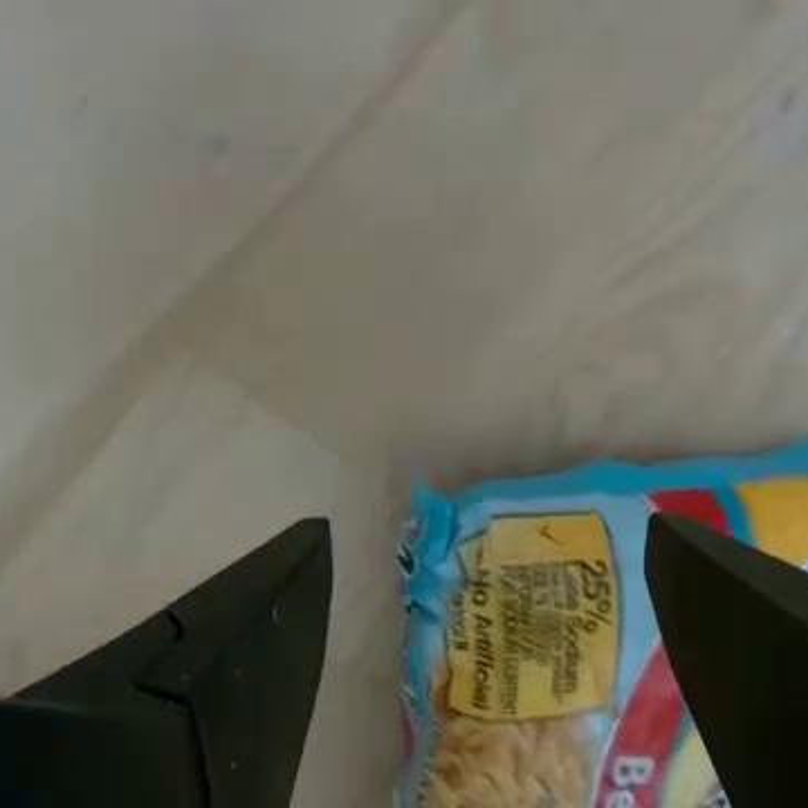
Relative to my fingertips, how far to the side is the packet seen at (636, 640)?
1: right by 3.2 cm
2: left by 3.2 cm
1
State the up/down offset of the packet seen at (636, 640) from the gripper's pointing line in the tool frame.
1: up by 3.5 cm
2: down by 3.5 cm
2
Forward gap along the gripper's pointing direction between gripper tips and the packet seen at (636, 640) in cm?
2.1 cm.
